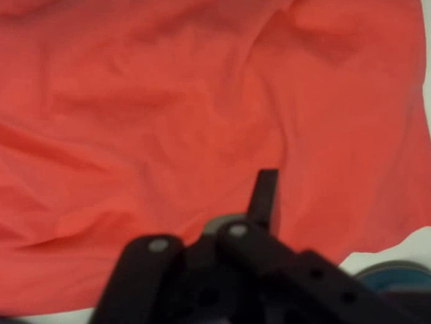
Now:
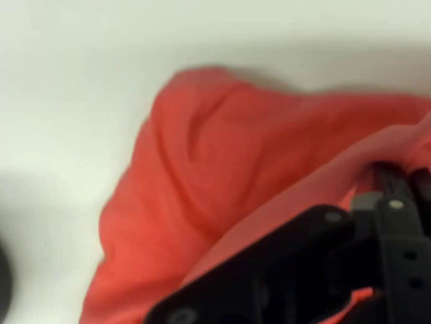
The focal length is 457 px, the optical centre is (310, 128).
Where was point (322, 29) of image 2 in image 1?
out of view
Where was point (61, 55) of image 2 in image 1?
out of view
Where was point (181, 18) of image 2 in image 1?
out of view
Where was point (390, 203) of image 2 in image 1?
on the gripper
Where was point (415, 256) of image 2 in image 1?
on the gripper
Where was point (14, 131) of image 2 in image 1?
out of view
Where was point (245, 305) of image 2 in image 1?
on the gripper
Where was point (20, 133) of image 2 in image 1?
out of view
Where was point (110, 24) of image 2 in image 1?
out of view
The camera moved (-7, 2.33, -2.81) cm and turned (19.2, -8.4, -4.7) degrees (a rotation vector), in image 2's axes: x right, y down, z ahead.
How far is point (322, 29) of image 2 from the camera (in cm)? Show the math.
In image 1: out of view, so can't triangulate
Depth by eye ≈ 34.1 cm
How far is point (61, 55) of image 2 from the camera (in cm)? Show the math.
In image 1: out of view, so can't triangulate
Depth by eye ≈ 33.4 cm
